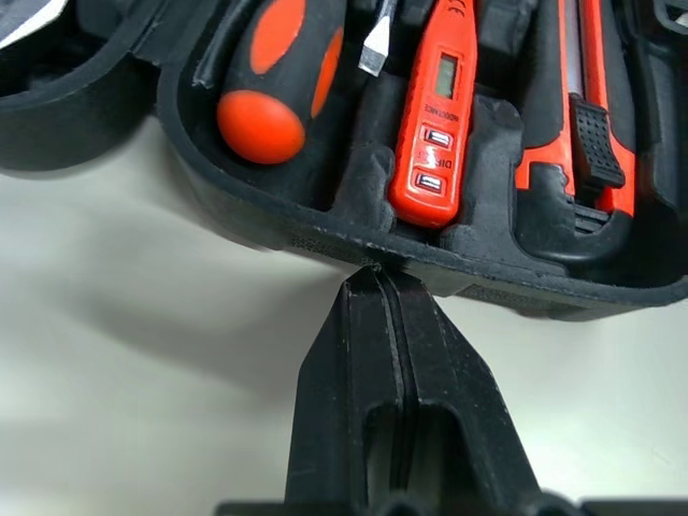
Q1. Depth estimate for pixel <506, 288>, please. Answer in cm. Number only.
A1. 10.2

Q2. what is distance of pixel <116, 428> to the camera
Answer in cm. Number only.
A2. 9.6

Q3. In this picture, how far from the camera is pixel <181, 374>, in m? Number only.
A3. 0.101

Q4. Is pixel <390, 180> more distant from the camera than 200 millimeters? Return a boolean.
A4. false

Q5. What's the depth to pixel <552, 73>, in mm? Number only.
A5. 129

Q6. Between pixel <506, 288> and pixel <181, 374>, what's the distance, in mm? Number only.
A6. 81

